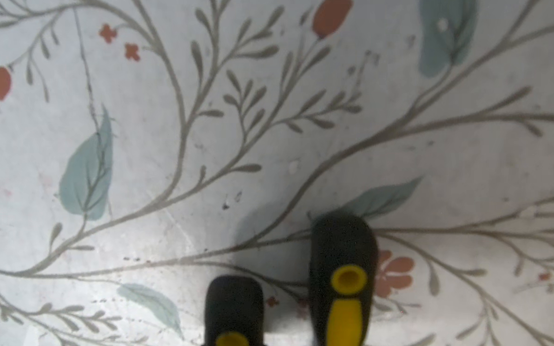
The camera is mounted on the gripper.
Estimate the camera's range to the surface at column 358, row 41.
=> Roughly 7.7 cm from the viewpoint.
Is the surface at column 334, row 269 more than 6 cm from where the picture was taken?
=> yes
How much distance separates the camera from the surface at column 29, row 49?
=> 7.3 cm.
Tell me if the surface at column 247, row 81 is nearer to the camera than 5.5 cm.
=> no
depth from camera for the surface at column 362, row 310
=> The depth is 8.2 cm.
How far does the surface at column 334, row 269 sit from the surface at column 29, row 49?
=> ~9.2 cm
